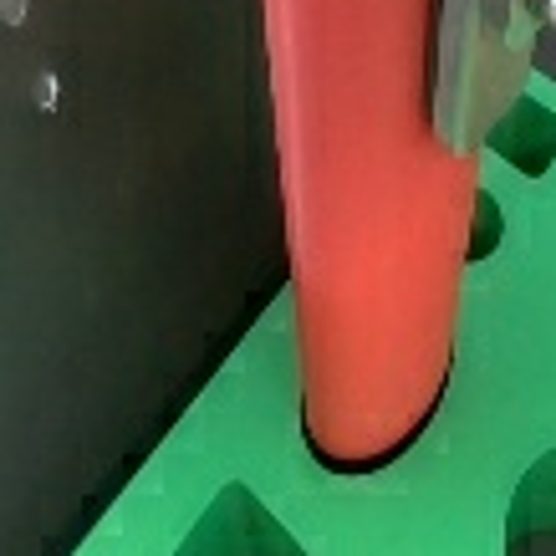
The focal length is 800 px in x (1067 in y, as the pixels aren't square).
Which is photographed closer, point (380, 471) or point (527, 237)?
point (380, 471)

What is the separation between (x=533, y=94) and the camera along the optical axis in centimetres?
28.7

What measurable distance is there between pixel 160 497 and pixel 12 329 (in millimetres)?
55

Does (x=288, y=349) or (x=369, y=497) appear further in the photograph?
(x=288, y=349)

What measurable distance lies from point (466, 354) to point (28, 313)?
13.0cm

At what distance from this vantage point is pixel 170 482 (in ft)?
0.77

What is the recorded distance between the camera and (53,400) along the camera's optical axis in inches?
10.02

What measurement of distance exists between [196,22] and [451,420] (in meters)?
0.12

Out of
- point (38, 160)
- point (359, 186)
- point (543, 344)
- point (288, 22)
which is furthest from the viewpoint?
point (543, 344)

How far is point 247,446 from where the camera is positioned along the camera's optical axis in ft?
0.78

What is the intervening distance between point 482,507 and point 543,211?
84 mm

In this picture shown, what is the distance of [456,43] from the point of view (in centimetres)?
11.7

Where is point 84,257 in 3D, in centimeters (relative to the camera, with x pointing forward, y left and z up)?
(24.5, 5.7, 0.5)

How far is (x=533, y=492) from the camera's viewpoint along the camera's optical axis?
241mm

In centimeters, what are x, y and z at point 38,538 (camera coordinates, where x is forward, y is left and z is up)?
(26.8, 7.5, -6.1)

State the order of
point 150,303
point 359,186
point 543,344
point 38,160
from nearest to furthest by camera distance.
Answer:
point 359,186
point 38,160
point 543,344
point 150,303

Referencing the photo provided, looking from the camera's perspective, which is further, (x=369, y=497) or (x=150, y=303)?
(x=150, y=303)

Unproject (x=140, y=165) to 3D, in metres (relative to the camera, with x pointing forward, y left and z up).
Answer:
(0.248, 0.042, 0.026)

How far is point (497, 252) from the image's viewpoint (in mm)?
259

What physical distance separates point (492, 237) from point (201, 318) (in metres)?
0.10

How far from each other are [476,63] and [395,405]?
0.331ft

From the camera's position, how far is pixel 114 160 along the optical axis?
0.24m

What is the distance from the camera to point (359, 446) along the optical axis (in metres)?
0.23
